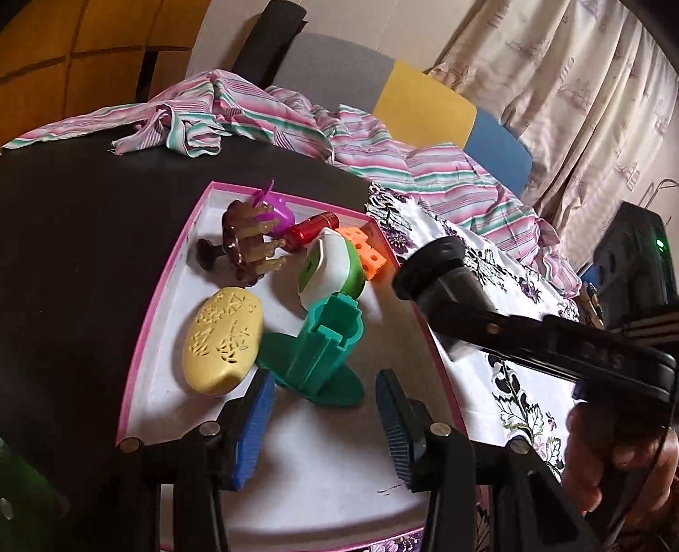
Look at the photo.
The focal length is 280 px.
Do you have the teal holder in sight? (Y/N) Answer: Y.
